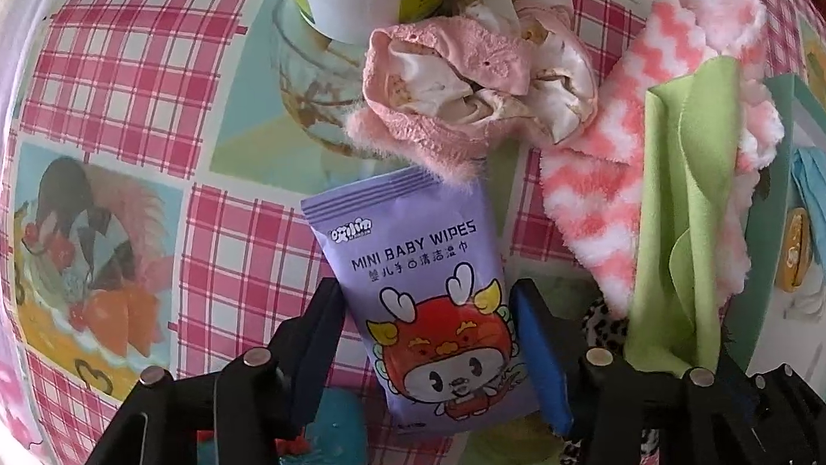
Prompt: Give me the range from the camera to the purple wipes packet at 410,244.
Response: 0.110 metres.

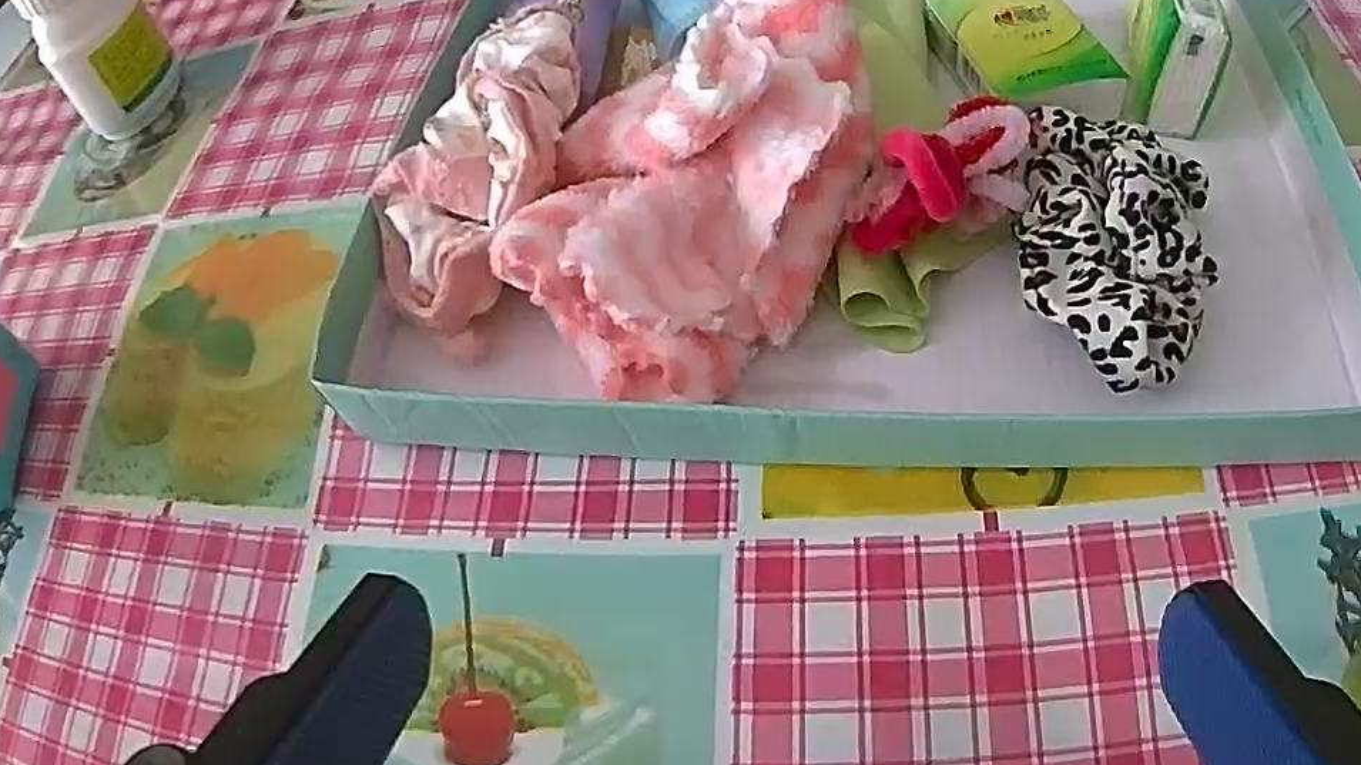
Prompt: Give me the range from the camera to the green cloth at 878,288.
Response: 0.220 metres.

